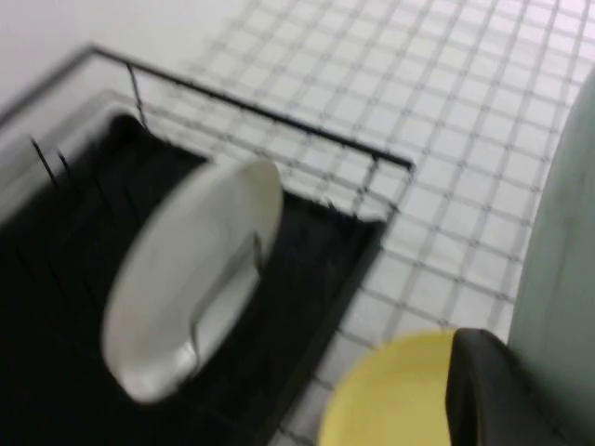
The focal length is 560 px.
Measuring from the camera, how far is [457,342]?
0.362 ft

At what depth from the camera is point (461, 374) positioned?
106mm

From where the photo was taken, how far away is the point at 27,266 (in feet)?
1.458

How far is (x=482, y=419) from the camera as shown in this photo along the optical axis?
82 mm

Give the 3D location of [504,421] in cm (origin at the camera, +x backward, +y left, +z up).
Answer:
(-8.1, -2.9, -2.7)

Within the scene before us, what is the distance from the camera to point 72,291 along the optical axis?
435mm

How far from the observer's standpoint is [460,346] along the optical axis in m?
0.108

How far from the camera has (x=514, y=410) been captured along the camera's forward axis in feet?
0.273

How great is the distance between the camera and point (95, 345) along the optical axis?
41.1cm

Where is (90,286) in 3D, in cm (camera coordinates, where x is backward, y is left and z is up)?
(-43.8, 16.1, -4.5)

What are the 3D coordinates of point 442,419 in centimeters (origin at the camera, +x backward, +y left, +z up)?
(-37.5, -9.4, -12.6)

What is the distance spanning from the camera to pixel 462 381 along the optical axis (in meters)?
0.105
